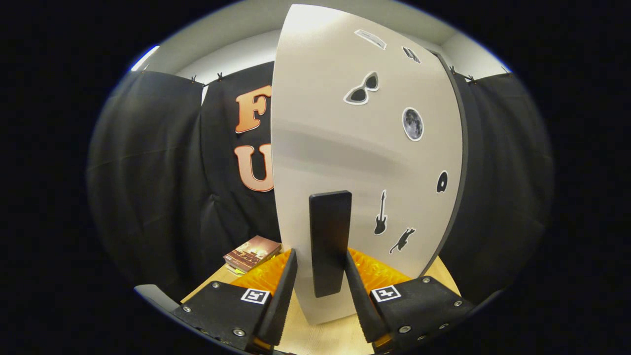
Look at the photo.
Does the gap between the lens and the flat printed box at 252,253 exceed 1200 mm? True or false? false
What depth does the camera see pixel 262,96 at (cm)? 73.2
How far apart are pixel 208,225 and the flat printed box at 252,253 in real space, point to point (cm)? 47.5
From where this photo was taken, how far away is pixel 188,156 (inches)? 29.5
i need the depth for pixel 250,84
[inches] 28.8
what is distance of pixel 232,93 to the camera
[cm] 75.4
